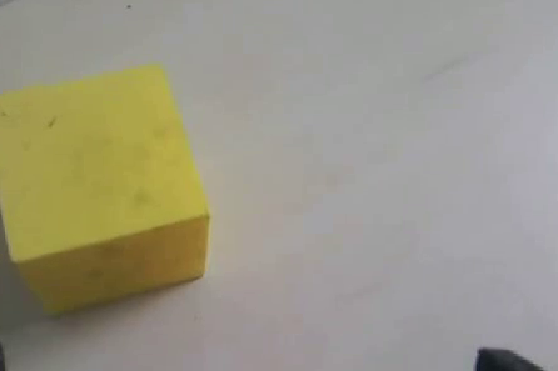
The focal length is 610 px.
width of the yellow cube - 0.06 m
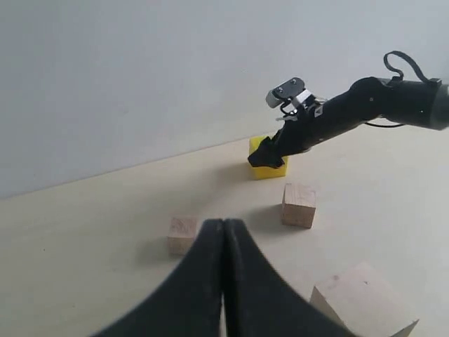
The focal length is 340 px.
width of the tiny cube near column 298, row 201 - 0.05 m
